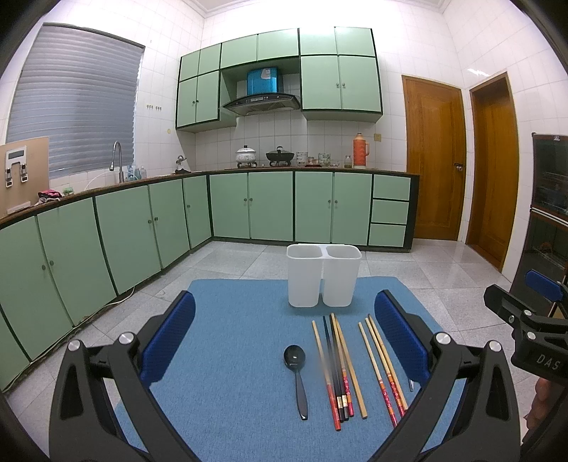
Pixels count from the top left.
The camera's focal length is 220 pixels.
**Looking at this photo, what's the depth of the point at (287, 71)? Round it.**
Its depth is about 2.0 m.

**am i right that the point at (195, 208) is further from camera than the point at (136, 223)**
yep

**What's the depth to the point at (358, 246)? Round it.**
2.0 m from the camera.

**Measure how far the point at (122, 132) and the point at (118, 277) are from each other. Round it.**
roughly 1.3 m

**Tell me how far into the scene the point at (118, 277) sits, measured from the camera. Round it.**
Maybe 1.1 m.

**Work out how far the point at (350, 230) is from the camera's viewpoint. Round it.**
Close to 2.0 m.

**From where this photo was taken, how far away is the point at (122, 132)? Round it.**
The depth is 1.5 m.

